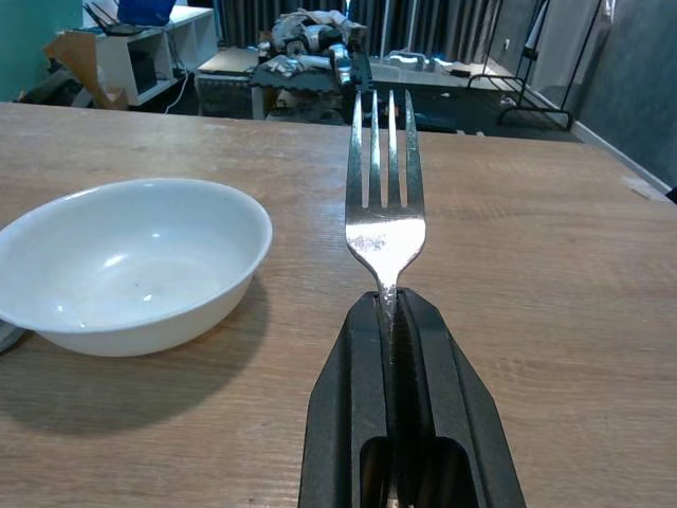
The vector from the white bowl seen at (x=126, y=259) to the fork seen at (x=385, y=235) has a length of 21.1 cm.
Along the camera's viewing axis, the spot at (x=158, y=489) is 16.6 cm out.
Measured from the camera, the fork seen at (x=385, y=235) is 12.4 cm away.
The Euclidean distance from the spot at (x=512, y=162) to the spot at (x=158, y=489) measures 46.2 cm.
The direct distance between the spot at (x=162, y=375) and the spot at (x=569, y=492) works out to 19.1 cm.
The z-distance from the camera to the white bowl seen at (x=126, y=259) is 27.3 cm.
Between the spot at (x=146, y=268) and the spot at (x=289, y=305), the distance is 9.6 cm.
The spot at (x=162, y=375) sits 21.2 cm from the camera.
